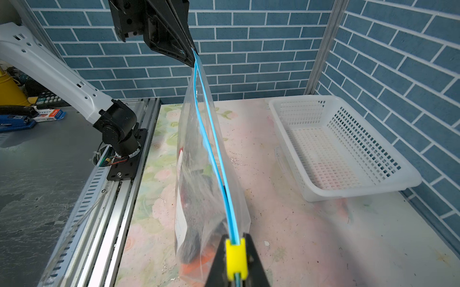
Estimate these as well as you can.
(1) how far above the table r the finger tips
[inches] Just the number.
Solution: 11.1
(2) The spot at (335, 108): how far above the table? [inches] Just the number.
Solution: 3.5
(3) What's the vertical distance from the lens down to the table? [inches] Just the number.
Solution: 15.2
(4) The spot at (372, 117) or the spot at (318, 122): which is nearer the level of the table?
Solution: spot at (318, 122)
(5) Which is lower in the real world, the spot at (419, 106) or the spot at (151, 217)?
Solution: spot at (151, 217)
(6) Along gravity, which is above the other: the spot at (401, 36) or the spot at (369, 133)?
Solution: spot at (401, 36)
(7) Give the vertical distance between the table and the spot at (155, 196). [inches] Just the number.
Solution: 0.0
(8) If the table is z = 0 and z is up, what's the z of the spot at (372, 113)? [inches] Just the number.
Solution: 3.8
